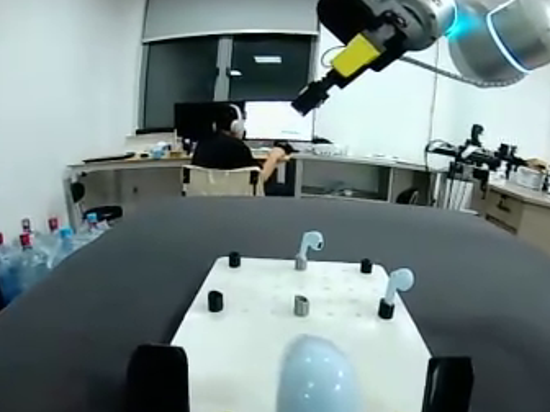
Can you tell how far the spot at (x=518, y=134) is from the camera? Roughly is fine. Looks like 98 inches.
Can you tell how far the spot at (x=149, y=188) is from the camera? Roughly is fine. Looks like 111 inches.
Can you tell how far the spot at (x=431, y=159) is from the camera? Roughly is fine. Looks like 92 inches.
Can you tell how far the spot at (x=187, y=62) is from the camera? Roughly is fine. Looks like 114 inches.
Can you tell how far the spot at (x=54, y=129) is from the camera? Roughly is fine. Looks like 83 inches.
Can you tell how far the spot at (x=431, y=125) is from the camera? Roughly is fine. Looks like 104 inches.
